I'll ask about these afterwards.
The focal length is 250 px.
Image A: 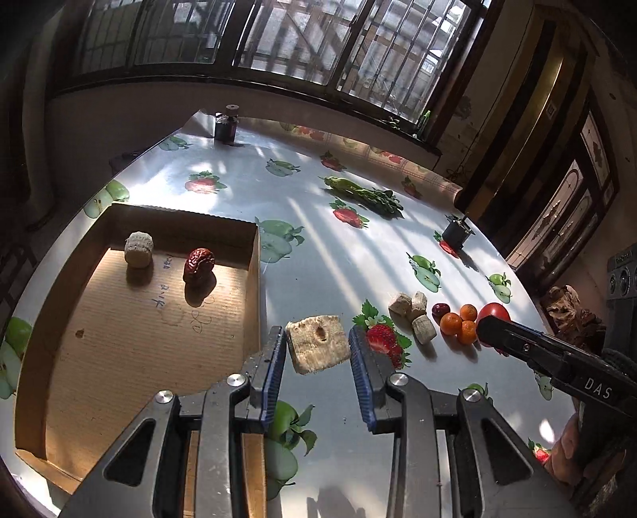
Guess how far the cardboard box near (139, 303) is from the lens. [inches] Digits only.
7.6
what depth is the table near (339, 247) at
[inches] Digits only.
14.5
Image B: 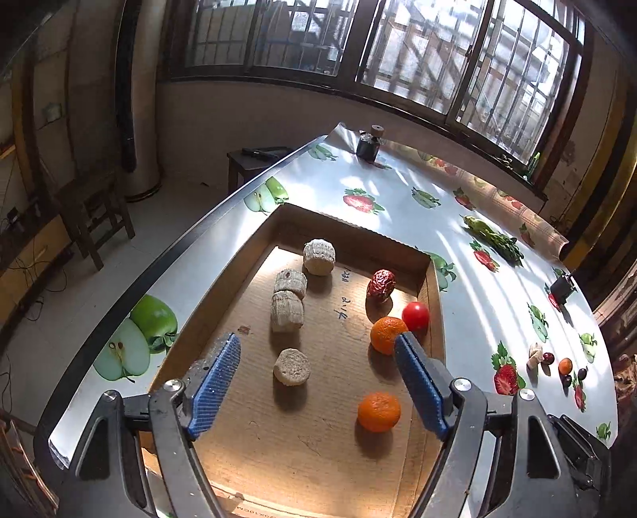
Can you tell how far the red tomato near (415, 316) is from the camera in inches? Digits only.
9.2
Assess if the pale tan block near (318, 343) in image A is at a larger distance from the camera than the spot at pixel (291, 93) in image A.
Nope
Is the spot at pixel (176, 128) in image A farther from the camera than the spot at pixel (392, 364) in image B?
Yep
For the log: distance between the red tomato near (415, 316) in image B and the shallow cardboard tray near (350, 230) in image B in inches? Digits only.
5.1
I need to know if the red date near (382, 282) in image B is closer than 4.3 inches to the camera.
Nope
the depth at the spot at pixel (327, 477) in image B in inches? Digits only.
5.3
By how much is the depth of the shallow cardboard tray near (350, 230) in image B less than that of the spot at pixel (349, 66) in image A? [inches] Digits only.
28.2
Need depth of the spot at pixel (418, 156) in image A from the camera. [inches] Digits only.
51.5
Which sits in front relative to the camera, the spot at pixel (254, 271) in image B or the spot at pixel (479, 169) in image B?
spot at pixel (254, 271) in image B
